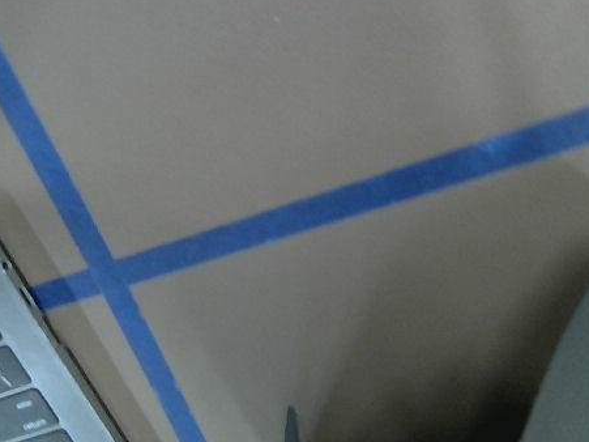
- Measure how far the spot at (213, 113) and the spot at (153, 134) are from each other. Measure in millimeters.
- 19 millimetres
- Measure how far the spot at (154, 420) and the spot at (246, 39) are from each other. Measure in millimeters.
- 138 millimetres
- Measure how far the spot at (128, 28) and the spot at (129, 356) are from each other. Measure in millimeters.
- 109 millimetres
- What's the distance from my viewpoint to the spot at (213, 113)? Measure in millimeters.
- 171 millimetres
